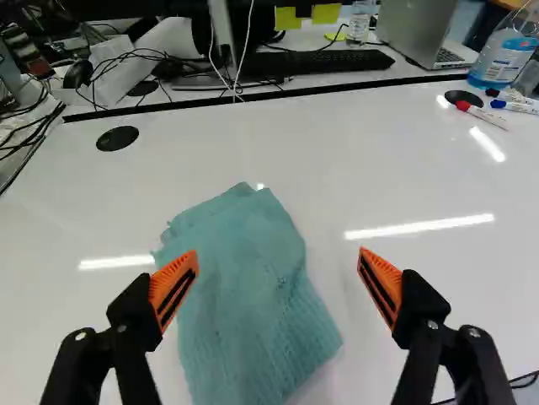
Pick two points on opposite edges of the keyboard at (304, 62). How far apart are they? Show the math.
True size ≈ 42.5 cm
Edge pixels: (242, 65), (392, 58)
Size in pixels = √((392 - 242)² + (65 - 58)²) = 150 px
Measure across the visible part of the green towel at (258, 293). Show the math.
True size ≈ 15.0 cm
Edge pixels: (178, 325), (306, 275)
Size in pixels = √((306 - 178)² + (325 - 275)²) = 137 px
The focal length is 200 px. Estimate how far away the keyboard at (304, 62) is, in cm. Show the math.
Depth = focal length · true size / size in pixels = 200 · 42.5 / 150 = 56.7 cm
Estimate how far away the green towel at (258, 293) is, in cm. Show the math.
Depth = focal length · true size / size in pixels = 200 · 15.0 / 137 = 21.9 cm
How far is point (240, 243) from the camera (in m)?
0.26
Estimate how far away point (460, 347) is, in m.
0.10
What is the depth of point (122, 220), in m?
0.31
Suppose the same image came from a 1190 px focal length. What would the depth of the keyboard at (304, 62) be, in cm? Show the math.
Depth = focal length · true size / size in pixels = 1190 · 42.5 / 150 = 337.2 cm
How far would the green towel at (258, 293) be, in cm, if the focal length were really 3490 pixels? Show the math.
Depth = focal length · true size / size in pixels = 3490 · 15.0 / 137 = 382.1 cm
